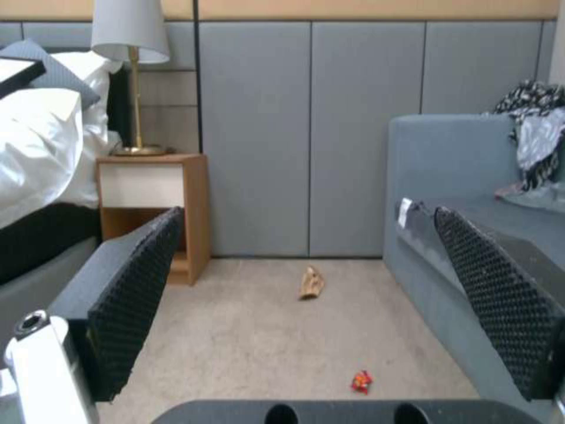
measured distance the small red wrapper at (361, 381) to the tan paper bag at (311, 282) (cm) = 52
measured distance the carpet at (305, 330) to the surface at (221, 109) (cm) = 91
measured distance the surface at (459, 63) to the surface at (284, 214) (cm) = 101
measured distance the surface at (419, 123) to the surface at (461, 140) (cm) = 19
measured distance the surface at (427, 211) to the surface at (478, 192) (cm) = 49
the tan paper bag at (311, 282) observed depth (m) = 1.25
